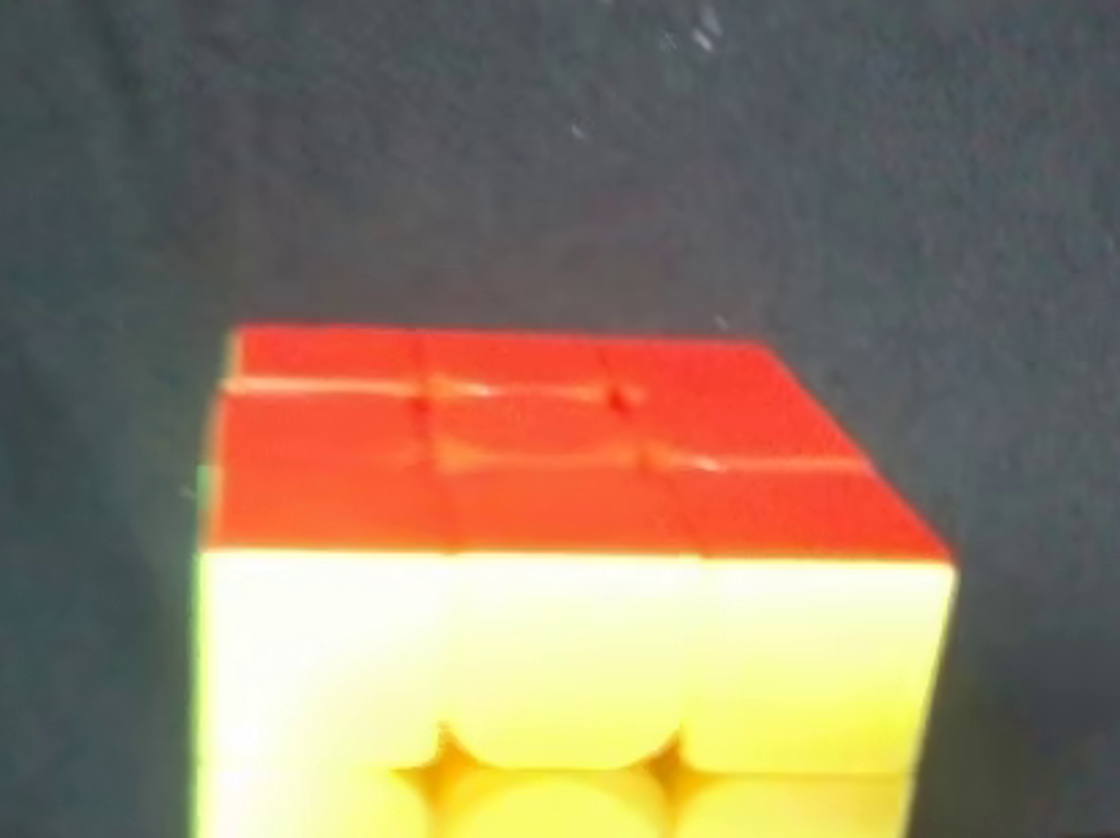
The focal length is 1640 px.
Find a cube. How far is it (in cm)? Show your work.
Position in the image: (568, 617)
Edges: (194, 732), (917, 748)
Size in the image = √((917 − 194)² + (748 − 732)²) = 723 px
Actual size ≈ 5.4 cm
Depth = focal length × actual size ÷ size in the image = 1640 × 5.4 ÷ 723 = 12.2 cm
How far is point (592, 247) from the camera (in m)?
0.167
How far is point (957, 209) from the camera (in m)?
0.168
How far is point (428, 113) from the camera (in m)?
0.161
